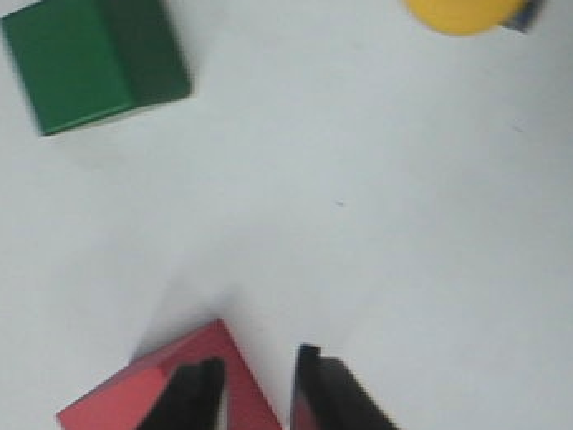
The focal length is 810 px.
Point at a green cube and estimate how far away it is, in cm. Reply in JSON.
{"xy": [93, 48], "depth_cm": 29.2}
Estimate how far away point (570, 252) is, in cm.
28.5
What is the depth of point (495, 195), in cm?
29.2
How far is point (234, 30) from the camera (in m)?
0.319
